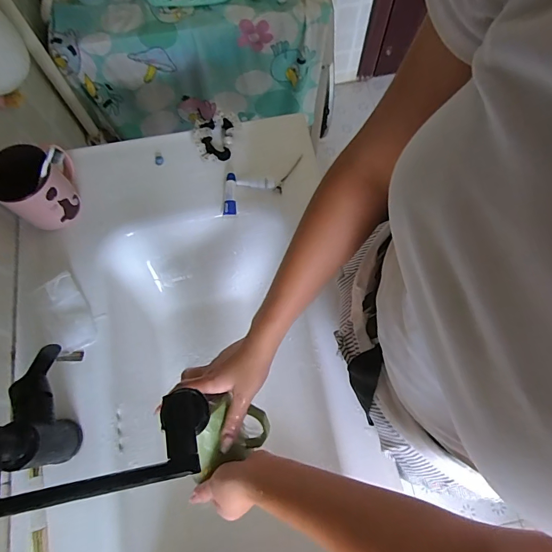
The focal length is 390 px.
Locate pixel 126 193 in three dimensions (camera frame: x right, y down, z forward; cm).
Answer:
(-24.0, -13.3, 62.0)

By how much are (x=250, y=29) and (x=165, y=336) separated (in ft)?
2.04

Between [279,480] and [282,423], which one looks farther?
[282,423]

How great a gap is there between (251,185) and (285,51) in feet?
1.34

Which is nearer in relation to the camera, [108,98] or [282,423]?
[282,423]

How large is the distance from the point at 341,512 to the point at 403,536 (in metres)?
0.06

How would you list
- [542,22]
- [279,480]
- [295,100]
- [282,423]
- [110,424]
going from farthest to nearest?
[295,100] > [282,423] > [110,424] > [279,480] > [542,22]

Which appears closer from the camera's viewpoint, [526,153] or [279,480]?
[526,153]

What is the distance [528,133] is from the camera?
0.15 meters

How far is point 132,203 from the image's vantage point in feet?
2.03

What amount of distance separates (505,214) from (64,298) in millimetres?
560

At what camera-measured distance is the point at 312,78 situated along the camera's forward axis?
91.2 cm

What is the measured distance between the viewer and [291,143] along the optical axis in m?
0.65

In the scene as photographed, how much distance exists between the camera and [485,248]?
17.4cm

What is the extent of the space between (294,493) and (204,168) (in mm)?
481

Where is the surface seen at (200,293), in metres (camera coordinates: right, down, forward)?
(-0.132, 0.031, 0.677)

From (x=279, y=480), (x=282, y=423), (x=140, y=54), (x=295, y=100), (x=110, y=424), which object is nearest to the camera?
(x=279, y=480)

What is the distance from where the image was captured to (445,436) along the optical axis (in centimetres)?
29.4

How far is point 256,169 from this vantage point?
63.1 centimetres

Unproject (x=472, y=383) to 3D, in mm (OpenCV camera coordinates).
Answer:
(94, 51, 184)

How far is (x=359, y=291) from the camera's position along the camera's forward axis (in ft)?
1.33

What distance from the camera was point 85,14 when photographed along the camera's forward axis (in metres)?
0.78

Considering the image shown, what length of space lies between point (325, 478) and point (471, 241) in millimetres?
293
